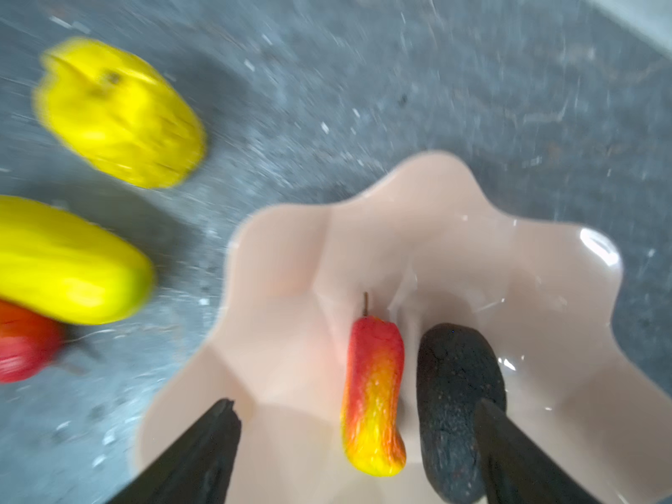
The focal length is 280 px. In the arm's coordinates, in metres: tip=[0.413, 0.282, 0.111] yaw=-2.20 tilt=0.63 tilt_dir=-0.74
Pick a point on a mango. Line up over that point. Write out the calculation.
Mango: at (374, 392)
Where the gripper would land: (349, 365)
Gap right in the image ~ 0.012 m
Gap up in the image ~ -0.012 m
Image right, in the arm's axes = (cos(yaw), sin(yaw)) = (cos(-2.20), sin(-2.20)) = (-0.589, -0.808)
Image up, in the arm's axes = (-sin(yaw), cos(yaw)) = (0.808, -0.589)
Move = gap right * image right + gap up * image up = 0.012 * (-0.589, -0.808) + (-0.012) * (0.808, -0.589) = (-0.017, -0.003) m
New position = tip + move = (0.413, 0.282) + (-0.017, -0.003) = (0.396, 0.279) m
Length of the move = sqrt((-0.017)**2 + (-0.003)**2) = 0.017 m
Lined up already (within 0.02 m)? 0.017 < 0.02, so yes
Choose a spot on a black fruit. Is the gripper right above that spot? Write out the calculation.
Black fruit: at (454, 392)
Where the gripper would land: (349, 365)
Gap right in the image ~ 0.053 m
Gap up in the image ~ -0.011 m
Image right, in the arm's axes = (cos(yaw), sin(yaw)) = (cos(-2.20), sin(-2.20)) = (-0.589, -0.808)
Image up, in the arm's axes = (-sin(yaw), cos(yaw)) = (0.808, -0.589)
Move = gap right * image right + gap up * image up = 0.053 * (-0.589, -0.808) + (-0.011) * (0.808, -0.589) = (-0.040, -0.036) m
New position = tip + move = (0.413, 0.282) + (-0.040, -0.036) = (0.373, 0.246) m
Length of the move = sqrt((-0.040)**2 + (-0.036)**2) = 0.054 m
Lined up (within 0.02 m)? 0.054 >= 0.02, so no
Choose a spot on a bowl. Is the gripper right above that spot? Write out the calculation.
Bowl: at (560, 305)
Where the gripper would land: (349, 365)
Gap right in the image ~ 0.121 m
Gap up in the image ~ 0.030 m
Image right, in the arm's axes = (cos(yaw), sin(yaw)) = (cos(-2.20), sin(-2.20)) = (-0.589, -0.808)
Image up, in the arm's axes = (-sin(yaw), cos(yaw)) = (0.808, -0.589)
Move = gap right * image right + gap up * image up = 0.121 * (-0.589, -0.808) + 0.030 * (0.808, -0.589) = (-0.047, -0.115) m
New position = tip + move = (0.413, 0.282) + (-0.047, -0.115) = (0.366, 0.167) m
Length of the move = sqrt((-0.047)**2 + (-0.115)**2) = 0.124 m
Lined up (within 0.02 m)? 0.124 >= 0.02, so no
